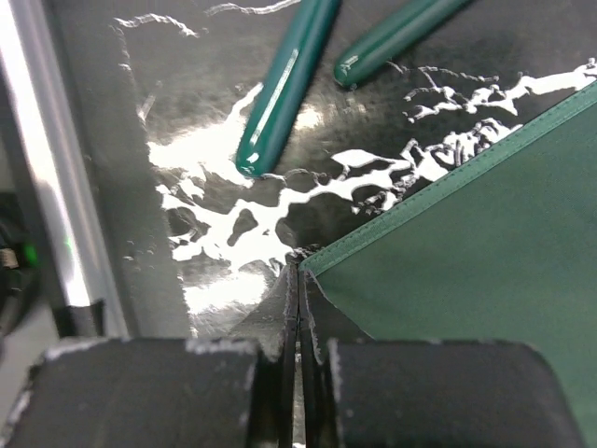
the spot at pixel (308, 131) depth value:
5.8 in
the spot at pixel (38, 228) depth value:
6.1 in
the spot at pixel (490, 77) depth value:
5.6 in
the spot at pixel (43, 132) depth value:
6.0 in
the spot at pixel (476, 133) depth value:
5.7 in
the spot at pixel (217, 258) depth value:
6.2 in
